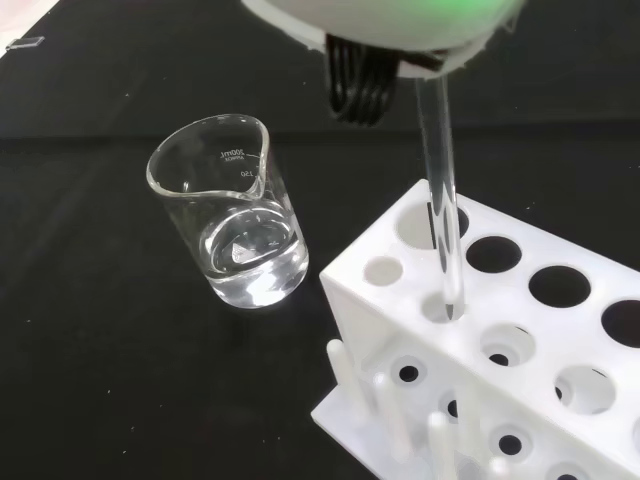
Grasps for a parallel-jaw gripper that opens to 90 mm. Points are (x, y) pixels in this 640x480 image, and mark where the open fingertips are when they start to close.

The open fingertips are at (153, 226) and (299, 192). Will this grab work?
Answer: Yes

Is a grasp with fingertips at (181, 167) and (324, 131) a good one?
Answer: No

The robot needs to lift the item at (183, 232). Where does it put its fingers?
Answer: [[150, 227], [299, 162]]

